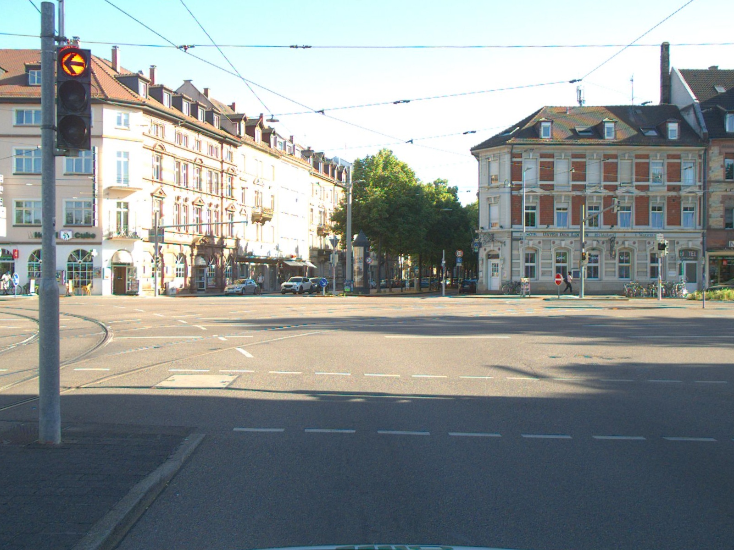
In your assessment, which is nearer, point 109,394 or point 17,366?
point 109,394

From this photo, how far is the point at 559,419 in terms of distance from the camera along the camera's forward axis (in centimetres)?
782

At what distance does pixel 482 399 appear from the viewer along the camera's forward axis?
8.87m

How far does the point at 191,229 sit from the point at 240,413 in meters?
61.4

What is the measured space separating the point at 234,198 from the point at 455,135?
54892 millimetres

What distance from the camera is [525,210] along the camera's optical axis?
2295 inches

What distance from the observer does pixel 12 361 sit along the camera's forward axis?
1161 cm

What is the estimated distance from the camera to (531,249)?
58369mm

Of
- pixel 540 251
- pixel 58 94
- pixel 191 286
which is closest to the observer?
pixel 58 94

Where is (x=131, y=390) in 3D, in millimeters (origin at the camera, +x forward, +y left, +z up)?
(8764, 2793, -1312)

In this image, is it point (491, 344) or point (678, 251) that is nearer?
point (491, 344)

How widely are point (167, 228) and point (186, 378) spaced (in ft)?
180

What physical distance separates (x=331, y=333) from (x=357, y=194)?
171 feet

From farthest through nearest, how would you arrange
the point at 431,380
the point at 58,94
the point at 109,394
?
the point at 431,380 → the point at 109,394 → the point at 58,94

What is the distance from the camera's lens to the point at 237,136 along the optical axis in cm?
7613

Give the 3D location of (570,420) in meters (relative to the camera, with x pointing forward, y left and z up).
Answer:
(7.87, -2.15, -1.46)

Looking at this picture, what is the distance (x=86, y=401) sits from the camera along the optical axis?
313 inches

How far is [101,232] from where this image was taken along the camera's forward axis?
187 feet

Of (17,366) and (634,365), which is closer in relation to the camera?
(17,366)

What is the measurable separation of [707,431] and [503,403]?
2.16 metres

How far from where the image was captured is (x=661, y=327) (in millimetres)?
20084

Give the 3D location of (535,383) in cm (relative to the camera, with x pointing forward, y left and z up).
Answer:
(1016, -229, -142)

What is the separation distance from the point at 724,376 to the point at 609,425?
468 centimetres
